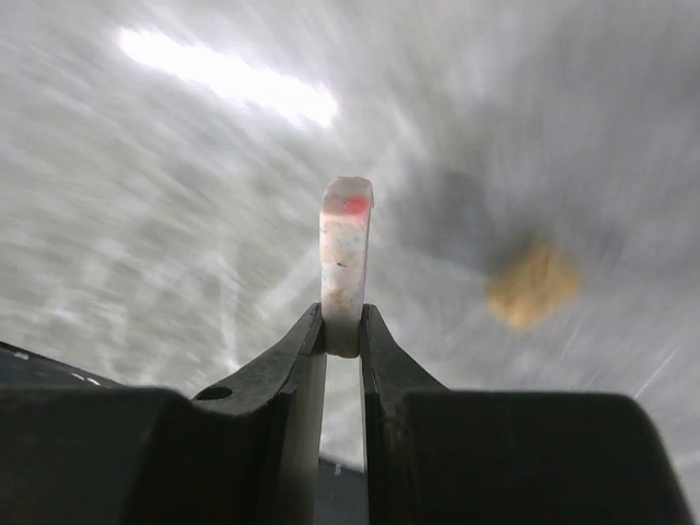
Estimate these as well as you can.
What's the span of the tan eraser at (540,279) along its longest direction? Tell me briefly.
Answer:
35 millimeters or so.
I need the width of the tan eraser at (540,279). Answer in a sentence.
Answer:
I'd estimate 25 millimeters.
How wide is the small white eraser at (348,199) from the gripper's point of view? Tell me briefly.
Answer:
Approximately 13 millimeters.
